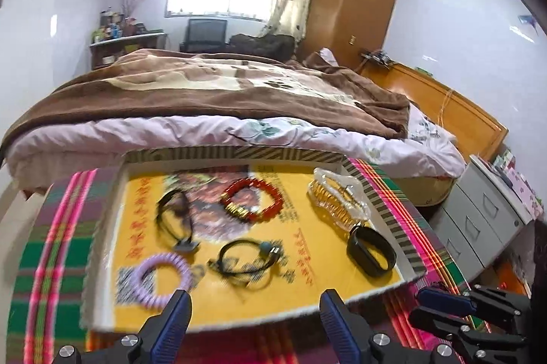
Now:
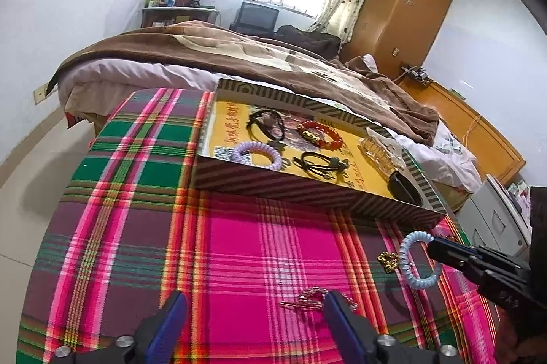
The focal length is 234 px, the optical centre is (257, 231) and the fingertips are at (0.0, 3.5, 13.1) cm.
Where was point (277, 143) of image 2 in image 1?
[184, 248]
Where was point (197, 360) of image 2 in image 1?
out of view
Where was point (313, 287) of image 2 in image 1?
out of view
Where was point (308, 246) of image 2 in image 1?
out of view
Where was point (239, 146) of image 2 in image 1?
[140, 267]
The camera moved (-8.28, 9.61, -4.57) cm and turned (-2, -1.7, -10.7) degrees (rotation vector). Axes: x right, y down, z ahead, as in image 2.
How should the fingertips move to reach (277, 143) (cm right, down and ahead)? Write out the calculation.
In image 1: (184, 248)
Lens distortion: small
Without the rotation = (184, 248) rotated by (2, 1.7, 10.7) degrees = (190, 227)
Shift in x = 190 - 277 = -87 px
Pixels from centre = 190 - 257 = -67 px
Depth = (focal length × move right - pixels from centre × move ahead) / shift = (234 × (-8.28) - (-67) × (-4.57)) / (-87) = (-1937.52 - 306.19) / (-87) = -2243.71 / (-87) = 25.8 cm
Right of the camera ≈ 2.4 cm
Down from the camera ≈ -10.2 cm
Offset = (right, down, depth) - fingertips = (2.4, -10.2, 25.8) - (0.0, 3.5, 13.1) = (2.4, -13.7, 12.7) cm
Would the fingertips close on that exact spot? no
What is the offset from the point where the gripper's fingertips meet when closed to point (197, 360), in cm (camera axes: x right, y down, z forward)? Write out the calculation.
In image 1: out of view, so can't triangulate
Depth ≈ 11.7 cm
Right of the camera ≈ -3.4 cm
Down from the camera ≈ 7.4 cm
Offset = (right, down, depth) - fingertips = (-3.4, 7.4, 11.7) - (0.0, 3.5, 13.1) = (-3.4, 3.9, -1.4) cm
Would the fingertips close on that exact spot? no
